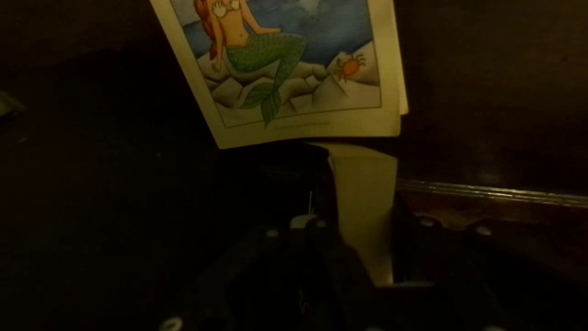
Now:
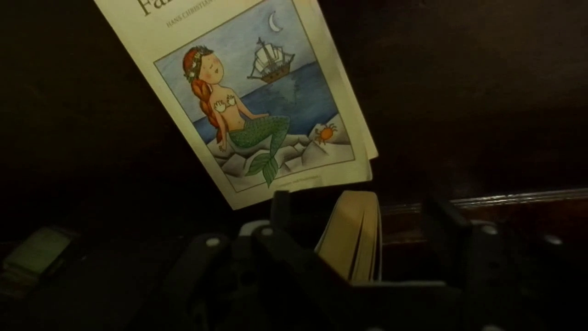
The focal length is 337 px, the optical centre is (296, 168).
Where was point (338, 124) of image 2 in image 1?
[368, 56]
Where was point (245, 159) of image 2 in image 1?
[242, 86]
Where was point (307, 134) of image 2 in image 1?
[325, 64]
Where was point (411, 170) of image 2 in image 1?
[441, 141]
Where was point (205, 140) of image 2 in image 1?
[195, 53]
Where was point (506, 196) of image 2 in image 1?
[546, 194]
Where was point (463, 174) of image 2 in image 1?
[503, 157]
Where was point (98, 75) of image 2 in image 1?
out of view
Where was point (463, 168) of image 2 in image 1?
[505, 150]
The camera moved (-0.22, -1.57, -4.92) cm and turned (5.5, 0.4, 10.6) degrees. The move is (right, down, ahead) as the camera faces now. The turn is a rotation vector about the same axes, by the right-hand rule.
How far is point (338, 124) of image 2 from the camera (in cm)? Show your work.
Match in image 1: (368, 56)
Lens distortion: small
With the camera's turn undone = (368, 56) rotated by (-5.5, -0.4, -10.6) degrees = (345, 80)
Shift in y = 80 − 124 = -44 px
Pixels from centre = 80 − 168 = -88 px
Depth = (focal length × move down − pixels from centre × move ahead) ÷ shift = (337 × (-1.57) − (-88) × (-4.92)) ÷ (-44) = (-529.09 − 432.96) ÷ (-44) = -962.05 ÷ (-44) = 21.9 cm
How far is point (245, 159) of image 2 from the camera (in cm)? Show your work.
Match in image 1: (242, 86)
Lens distortion: small
With the camera's turn undone = (242, 86) rotated by (-5.5, -0.4, -10.6) degrees = (230, 131)
Shift in y = 131 − 159 = -28 px
Pixels from centre = 131 − 168 = -37 px
Depth = (focal length × move down − pixels from centre × move ahead) ÷ shift = (337 × (-1.57) − (-37) × (-4.92)) ÷ (-28) = (-529.09 − 182.04) ÷ (-28) = -711.13 ÷ (-28) = 25.4 cm
